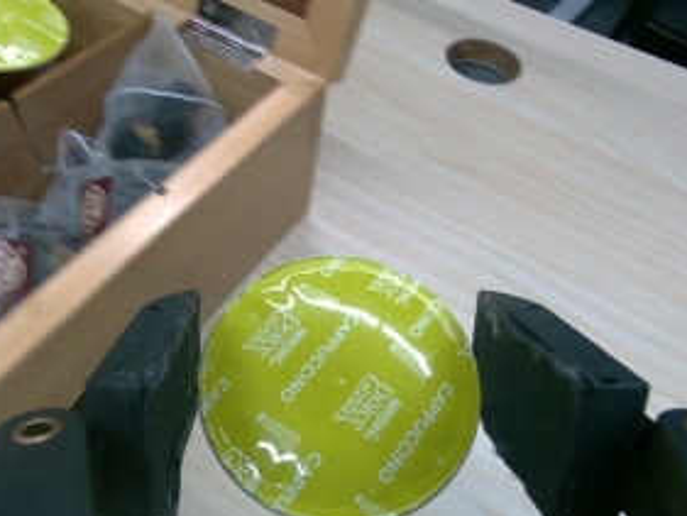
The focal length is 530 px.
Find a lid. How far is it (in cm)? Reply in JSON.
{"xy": [338, 372], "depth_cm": 9.1}
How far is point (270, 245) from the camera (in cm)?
24.1
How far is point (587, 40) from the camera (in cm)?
36.6
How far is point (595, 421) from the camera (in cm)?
6.9
